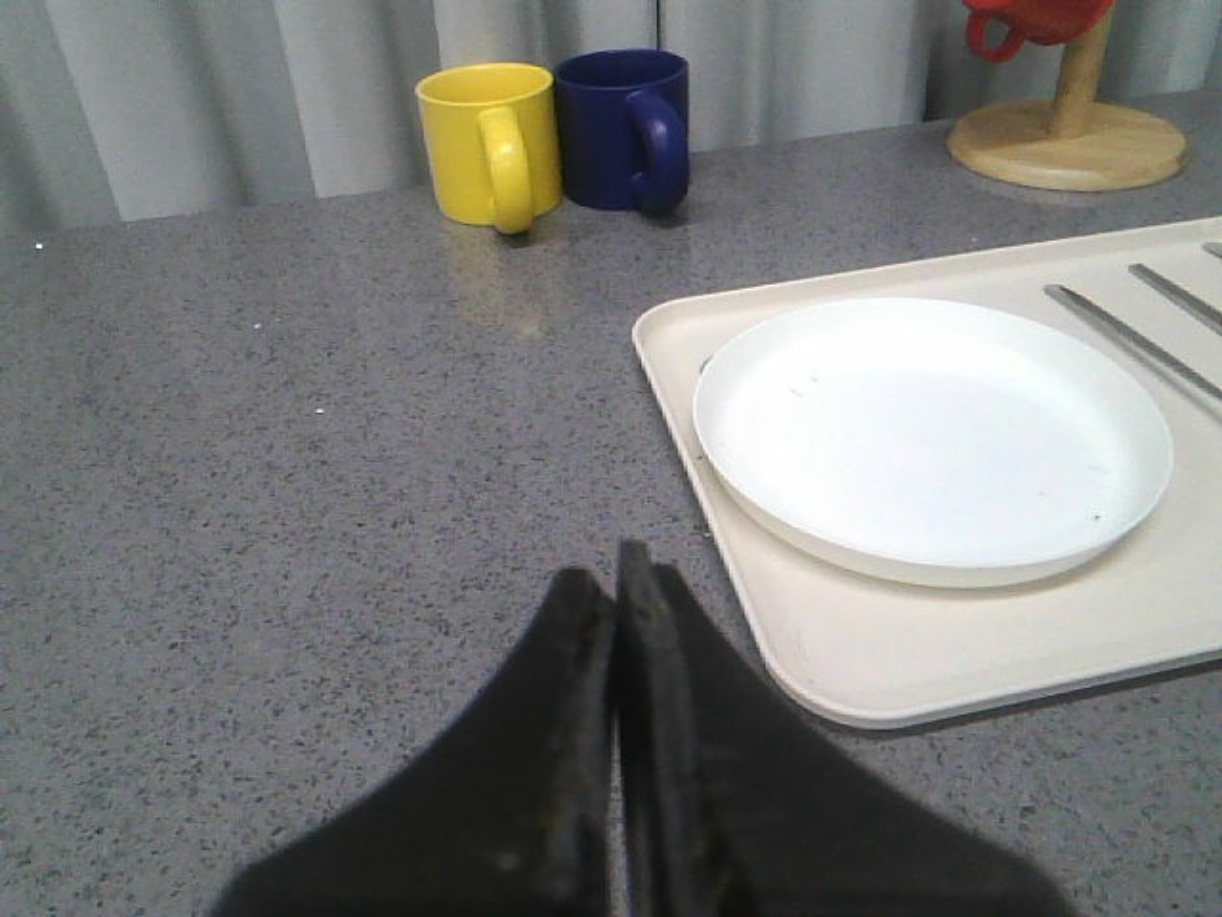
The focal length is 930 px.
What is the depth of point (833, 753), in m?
0.08
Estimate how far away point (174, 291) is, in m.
0.57
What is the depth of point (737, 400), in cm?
42.2
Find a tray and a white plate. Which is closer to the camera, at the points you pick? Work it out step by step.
Tray: pixel (875, 654), depth ≈ 31.0 cm
White plate: pixel (919, 440), depth ≈ 39.5 cm
Compare the depths: 31.0 < 39.5
Closer: tray
